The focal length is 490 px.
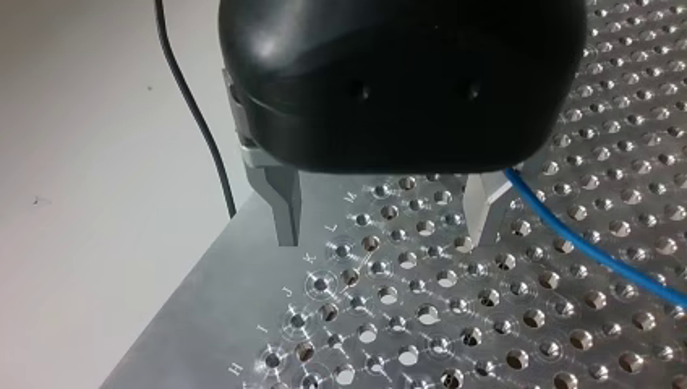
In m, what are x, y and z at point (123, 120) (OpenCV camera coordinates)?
(-0.572, -0.227, 1.256)

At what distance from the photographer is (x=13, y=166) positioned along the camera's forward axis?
1217 mm

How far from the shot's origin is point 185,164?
3.802 feet

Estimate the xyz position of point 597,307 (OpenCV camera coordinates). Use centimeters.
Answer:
(10.8, 4.2, 21.4)

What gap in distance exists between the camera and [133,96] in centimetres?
129.9

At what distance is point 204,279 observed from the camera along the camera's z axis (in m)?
0.240

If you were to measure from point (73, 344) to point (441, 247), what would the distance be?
37.54 inches

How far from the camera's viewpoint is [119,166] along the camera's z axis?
1.178 metres

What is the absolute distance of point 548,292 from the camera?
219 millimetres

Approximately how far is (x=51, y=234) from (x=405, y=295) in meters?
1.108

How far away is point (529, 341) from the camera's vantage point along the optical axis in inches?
8.24

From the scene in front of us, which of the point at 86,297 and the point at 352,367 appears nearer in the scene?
the point at 352,367

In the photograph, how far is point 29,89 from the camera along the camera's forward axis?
1.362m

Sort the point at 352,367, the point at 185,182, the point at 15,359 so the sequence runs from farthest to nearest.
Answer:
the point at 185,182 → the point at 15,359 → the point at 352,367

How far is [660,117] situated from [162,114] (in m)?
1.191

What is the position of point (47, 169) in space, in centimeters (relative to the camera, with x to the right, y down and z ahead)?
(-73.0, -9.8, 119.7)

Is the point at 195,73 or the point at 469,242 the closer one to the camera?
the point at 469,242

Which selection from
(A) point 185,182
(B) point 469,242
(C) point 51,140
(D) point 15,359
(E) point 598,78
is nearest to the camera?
(B) point 469,242

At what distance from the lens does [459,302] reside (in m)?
0.222

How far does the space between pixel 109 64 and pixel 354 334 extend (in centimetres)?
142.1

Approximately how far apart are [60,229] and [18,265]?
0.110m

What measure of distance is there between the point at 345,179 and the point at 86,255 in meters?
0.977
